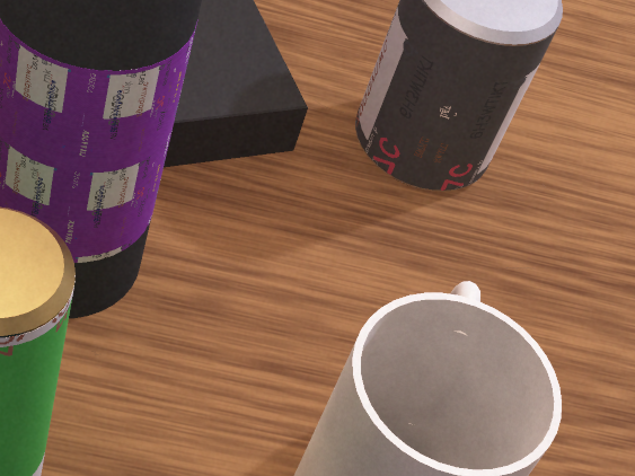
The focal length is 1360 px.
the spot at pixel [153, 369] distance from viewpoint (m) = 0.585
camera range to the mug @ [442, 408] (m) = 0.558
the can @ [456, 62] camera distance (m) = 0.626
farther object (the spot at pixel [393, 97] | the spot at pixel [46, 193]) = spot at pixel [393, 97]
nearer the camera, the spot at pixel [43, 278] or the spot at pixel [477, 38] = spot at pixel [43, 278]
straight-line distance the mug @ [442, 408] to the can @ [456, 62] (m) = 0.166
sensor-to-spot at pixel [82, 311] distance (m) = 0.590
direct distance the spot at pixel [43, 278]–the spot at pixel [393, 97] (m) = 0.270
